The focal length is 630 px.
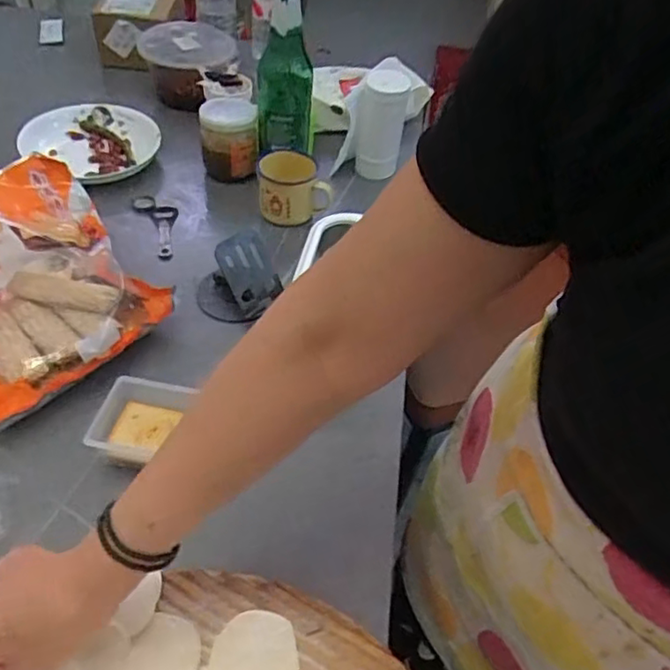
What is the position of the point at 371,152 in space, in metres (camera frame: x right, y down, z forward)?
(0.049, -0.246, 0.847)

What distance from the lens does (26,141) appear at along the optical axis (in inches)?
33.33

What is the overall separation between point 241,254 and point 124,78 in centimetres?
58.4

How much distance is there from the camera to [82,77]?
102.5cm

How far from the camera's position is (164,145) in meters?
0.849

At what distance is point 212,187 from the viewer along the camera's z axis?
819 mm

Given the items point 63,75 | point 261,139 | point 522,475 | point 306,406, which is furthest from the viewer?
point 63,75

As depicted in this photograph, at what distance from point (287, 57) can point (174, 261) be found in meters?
0.283

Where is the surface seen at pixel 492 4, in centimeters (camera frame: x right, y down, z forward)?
(48.7, -102.1, 194.1)

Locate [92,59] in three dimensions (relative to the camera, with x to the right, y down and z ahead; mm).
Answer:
(-398, -451, 1028)

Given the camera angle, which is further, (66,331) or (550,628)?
(66,331)

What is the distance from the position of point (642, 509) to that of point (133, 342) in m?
0.467

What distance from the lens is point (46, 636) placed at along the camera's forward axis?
1.171ft

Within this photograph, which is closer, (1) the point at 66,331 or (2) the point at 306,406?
(2) the point at 306,406

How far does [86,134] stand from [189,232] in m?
0.249

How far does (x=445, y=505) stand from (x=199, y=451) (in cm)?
27.5

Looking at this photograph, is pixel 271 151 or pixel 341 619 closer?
pixel 341 619

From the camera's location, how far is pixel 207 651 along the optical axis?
43.7 centimetres

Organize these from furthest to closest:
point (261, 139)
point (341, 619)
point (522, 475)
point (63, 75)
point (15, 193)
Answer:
1. point (63, 75)
2. point (261, 139)
3. point (15, 193)
4. point (341, 619)
5. point (522, 475)

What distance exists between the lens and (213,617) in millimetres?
450

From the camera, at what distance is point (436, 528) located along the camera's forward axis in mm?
584

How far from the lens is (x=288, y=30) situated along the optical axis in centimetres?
73.1

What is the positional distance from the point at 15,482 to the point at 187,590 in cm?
18.3
